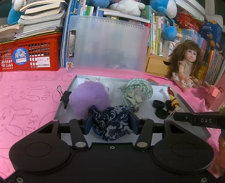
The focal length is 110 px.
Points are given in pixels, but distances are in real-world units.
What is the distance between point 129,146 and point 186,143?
40 mm

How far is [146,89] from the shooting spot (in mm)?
235

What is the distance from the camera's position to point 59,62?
1.249 feet

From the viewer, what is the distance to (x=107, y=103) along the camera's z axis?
0.618 ft

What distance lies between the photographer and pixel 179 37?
422 mm

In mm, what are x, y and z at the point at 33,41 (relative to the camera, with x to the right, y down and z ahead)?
(-301, -181, 287)

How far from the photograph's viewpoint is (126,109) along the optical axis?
0.14 meters

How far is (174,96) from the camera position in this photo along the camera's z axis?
0.894 feet

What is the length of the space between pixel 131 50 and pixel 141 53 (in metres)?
0.05

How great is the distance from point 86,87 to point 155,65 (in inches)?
15.43

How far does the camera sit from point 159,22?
0.42 m

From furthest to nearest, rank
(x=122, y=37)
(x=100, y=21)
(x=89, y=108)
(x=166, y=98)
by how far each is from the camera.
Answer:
1. (x=122, y=37)
2. (x=100, y=21)
3. (x=166, y=98)
4. (x=89, y=108)

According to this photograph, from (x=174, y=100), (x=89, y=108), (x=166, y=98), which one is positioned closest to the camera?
(x=89, y=108)

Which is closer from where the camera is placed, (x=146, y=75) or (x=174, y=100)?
(x=174, y=100)

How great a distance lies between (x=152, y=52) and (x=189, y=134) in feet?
1.68

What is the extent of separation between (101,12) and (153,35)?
28.2 cm

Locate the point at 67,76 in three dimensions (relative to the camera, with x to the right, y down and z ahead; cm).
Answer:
(-15.2, -4.4, 33.9)

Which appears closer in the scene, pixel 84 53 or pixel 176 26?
pixel 84 53

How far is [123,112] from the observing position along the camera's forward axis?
139 mm

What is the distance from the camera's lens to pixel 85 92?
0.578ft

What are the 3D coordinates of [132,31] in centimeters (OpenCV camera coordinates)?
(8.2, -23.2, 37.3)

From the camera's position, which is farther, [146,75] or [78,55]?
[146,75]

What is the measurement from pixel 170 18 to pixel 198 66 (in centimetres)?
30.9
